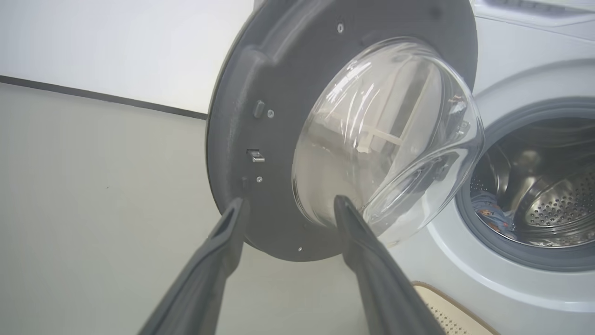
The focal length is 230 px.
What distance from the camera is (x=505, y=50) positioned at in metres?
0.377

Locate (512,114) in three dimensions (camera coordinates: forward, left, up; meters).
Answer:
(0.406, -0.400, 0.087)

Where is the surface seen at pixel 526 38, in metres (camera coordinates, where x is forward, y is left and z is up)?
(0.356, -0.383, 0.205)

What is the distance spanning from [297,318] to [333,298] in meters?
0.122

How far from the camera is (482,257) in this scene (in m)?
0.489

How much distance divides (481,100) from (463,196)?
0.202 m

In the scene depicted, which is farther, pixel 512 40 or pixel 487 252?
pixel 487 252

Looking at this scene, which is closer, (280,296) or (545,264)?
(545,264)

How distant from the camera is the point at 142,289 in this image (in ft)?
1.564

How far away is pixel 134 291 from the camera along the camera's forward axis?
478mm

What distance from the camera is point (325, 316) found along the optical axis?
565 mm

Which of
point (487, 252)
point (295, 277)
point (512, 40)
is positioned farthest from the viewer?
point (295, 277)

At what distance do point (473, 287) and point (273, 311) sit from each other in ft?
1.532

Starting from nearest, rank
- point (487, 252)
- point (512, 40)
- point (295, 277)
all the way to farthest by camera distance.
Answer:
point (512, 40), point (487, 252), point (295, 277)

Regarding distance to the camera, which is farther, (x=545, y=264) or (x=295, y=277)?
(x=295, y=277)

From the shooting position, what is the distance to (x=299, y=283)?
0.629 m

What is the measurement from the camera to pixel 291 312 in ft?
1.816

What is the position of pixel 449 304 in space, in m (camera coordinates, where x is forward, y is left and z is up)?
(0.526, -0.365, -0.344)

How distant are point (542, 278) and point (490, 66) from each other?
0.436 m

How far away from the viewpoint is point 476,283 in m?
0.493

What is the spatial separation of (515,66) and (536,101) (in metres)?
0.071

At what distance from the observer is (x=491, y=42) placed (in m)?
0.384

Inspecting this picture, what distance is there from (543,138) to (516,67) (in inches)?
5.80
